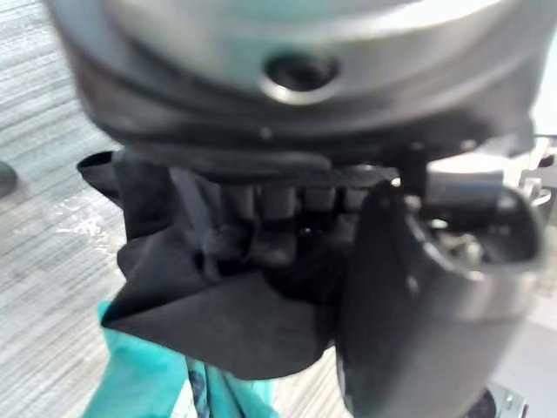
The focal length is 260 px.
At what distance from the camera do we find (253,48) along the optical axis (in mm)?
40

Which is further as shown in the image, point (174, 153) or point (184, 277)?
point (184, 277)

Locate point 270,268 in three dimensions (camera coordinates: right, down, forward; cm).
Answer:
(-0.7, 1.5, 8.7)

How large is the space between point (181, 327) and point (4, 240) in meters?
0.60

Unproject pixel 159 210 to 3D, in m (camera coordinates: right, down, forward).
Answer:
(-0.053, -0.005, 0.105)

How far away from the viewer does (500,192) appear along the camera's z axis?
51 mm

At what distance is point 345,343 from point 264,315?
26 mm

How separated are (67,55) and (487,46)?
2.75 inches

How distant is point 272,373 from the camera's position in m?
0.08

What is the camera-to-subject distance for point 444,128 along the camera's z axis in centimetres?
4.8

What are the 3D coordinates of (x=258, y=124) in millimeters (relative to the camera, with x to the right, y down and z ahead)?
(-6, -18, 48)

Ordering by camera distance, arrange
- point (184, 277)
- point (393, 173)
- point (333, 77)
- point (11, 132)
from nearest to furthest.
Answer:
point (333, 77) < point (393, 173) < point (184, 277) < point (11, 132)

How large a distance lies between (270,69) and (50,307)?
2.267ft

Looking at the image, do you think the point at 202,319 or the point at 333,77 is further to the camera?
the point at 202,319

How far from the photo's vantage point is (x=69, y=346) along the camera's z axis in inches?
21.19

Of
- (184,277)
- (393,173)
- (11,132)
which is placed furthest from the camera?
(11,132)

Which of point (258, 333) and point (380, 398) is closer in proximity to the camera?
point (380, 398)

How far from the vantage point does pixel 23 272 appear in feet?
1.56

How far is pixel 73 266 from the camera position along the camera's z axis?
52.3 centimetres

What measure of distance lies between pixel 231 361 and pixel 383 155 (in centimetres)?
7.8

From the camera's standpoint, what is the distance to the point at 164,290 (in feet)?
0.30

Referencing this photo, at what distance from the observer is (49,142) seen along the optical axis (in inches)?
18.75

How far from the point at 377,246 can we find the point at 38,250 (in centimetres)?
65.7
